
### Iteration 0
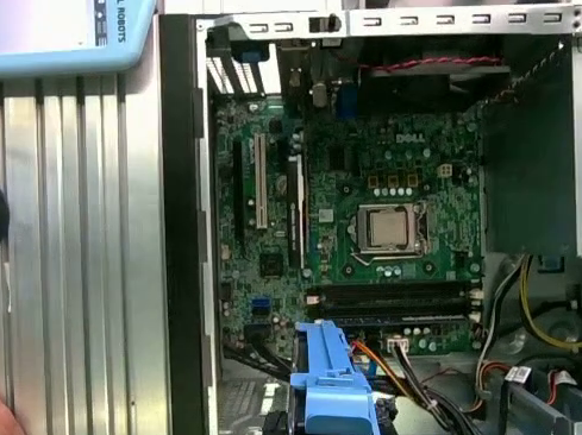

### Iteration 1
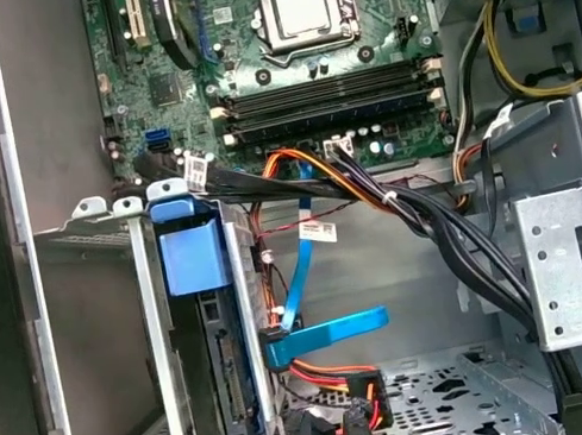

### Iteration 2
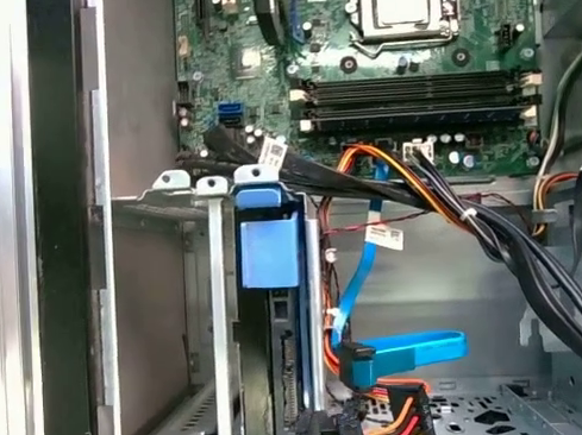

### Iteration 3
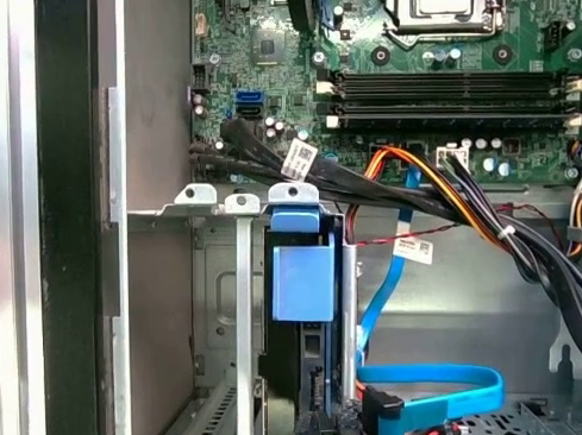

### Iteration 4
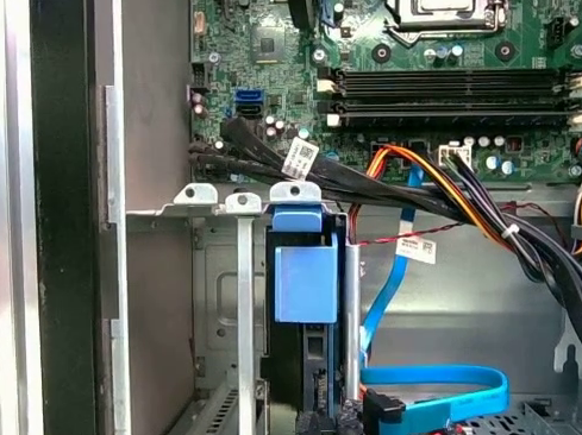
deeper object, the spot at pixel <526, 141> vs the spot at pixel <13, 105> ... the spot at pixel <13, 105>
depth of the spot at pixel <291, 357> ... 17 cm
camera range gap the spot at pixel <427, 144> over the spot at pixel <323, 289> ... 13 cm
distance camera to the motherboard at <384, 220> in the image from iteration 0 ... 43 cm
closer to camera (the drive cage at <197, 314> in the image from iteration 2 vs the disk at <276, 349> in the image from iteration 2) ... the disk
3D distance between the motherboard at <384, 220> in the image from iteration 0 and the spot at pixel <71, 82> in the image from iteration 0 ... 33 cm
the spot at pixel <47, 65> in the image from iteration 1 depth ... 29 cm
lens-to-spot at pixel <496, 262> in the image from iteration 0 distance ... 44 cm
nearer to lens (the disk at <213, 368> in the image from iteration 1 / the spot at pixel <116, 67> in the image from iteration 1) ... the disk at <213, 368> in the image from iteration 1
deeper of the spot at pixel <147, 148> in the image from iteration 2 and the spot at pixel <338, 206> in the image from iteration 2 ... the spot at pixel <338, 206> in the image from iteration 2
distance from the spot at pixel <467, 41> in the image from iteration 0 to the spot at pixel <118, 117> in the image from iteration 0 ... 33 cm
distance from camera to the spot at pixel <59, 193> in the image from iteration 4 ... 15 cm
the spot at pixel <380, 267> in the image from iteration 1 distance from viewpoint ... 35 cm
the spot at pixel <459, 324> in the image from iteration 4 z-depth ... 31 cm
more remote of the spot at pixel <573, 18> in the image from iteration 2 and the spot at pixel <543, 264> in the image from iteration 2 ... the spot at pixel <573, 18> in the image from iteration 2
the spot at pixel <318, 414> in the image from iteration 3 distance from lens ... 16 cm
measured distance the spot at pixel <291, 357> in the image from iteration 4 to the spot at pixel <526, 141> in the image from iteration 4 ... 21 cm
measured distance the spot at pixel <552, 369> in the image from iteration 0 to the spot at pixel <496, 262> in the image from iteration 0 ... 11 cm
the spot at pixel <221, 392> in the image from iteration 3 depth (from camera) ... 29 cm
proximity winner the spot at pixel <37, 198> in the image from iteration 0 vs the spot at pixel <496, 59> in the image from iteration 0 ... the spot at pixel <496, 59> in the image from iteration 0
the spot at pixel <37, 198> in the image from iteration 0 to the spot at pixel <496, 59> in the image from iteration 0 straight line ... 42 cm
